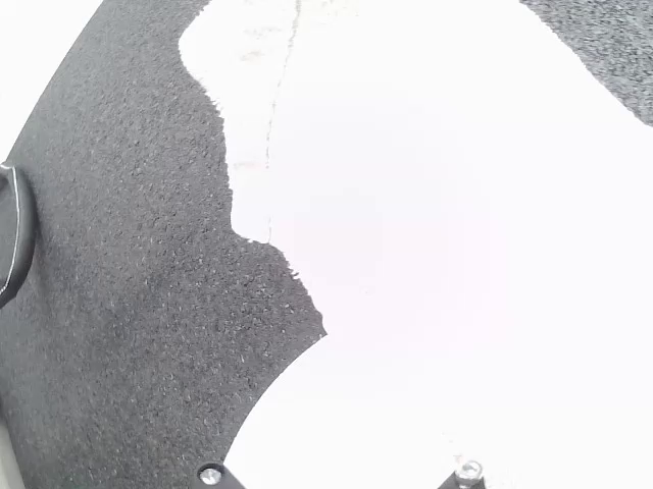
Is the spot at 599,105 further away from the camera than the spot at 573,375?
yep
If I drew a straight line from the spot at 573,375 to the spot at 158,195, how long would it be, in cm? Just the number.
19.3
Please determine whether the spot at 484,301 is closer to the camera than the spot at 44,158.
yep
Hey, which is nearer the camera, the spot at 158,195 or the spot at 55,212?
spot at 158,195
How far is the spot at 526,198 from me, looking through this camera, in cm? Just the number.
13.2
If you measured straight from the spot at 55,212 to the spot at 599,105 with a ruler, what would you get, in cm? Just the number.
29.8
Could you tell me how far apart the spot at 526,198 and the spot at 44,158 really are, in cm? Just the number.
32.0
